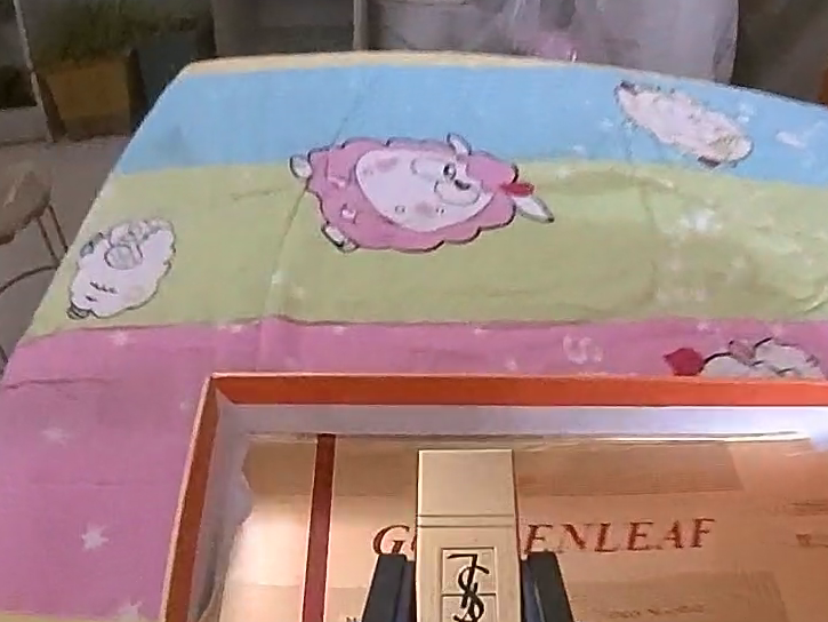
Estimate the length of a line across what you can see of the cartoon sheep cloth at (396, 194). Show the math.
Actual size ≈ 11.4 cm
Endpoints: (314, 196), (533, 191)
Size in the image = √((533 − 314)² + (196 − 191)²) = 219 px
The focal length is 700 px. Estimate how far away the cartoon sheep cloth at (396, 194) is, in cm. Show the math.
Distance = focal length × actual size / size in the image = 700 × 11.4 / 219 = 36.4 cm
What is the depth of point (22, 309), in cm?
115.1
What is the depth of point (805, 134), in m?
0.456
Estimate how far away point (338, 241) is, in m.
0.320
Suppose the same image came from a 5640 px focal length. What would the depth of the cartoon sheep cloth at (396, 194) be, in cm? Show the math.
Distance = focal length × actual size / size in the image = 5640 × 11.4 / 219 = 293.6 cm
